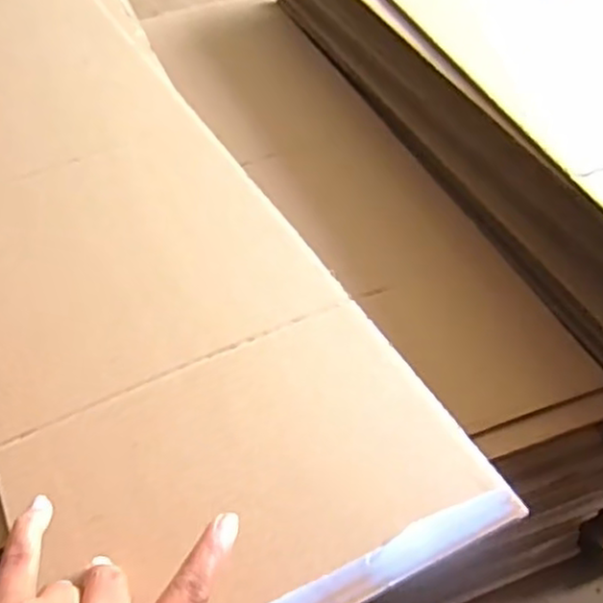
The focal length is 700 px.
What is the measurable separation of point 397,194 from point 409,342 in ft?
0.767

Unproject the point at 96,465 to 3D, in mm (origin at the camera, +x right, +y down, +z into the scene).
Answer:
(-124, 100, 417)

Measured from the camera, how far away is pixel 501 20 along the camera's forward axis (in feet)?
3.584

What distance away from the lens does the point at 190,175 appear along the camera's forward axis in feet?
2.072

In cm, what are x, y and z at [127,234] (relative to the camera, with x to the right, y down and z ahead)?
(-14.0, -5.1, 57.4)

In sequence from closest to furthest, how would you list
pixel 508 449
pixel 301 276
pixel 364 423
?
pixel 364 423 → pixel 301 276 → pixel 508 449

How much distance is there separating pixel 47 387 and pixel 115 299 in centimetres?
8.5

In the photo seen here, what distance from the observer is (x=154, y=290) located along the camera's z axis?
1.705ft

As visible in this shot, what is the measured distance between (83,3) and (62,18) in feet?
0.120

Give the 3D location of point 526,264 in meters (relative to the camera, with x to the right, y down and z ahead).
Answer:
(0.240, -0.037, 0.743)

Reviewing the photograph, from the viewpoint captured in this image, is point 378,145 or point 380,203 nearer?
point 380,203

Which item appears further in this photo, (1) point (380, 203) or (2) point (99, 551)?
(1) point (380, 203)

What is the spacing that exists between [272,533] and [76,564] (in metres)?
0.107

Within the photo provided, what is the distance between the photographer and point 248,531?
377 millimetres

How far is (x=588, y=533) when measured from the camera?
2.366ft

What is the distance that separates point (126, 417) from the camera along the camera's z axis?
0.440m

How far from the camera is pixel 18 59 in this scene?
0.828 meters

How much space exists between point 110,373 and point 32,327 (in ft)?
0.271

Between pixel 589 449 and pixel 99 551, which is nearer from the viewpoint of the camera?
pixel 99 551

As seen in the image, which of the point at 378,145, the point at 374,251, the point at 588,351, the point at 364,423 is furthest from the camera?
the point at 378,145

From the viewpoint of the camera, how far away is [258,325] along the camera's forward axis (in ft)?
1.607

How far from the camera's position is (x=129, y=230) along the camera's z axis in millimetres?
577

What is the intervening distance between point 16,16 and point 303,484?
777mm
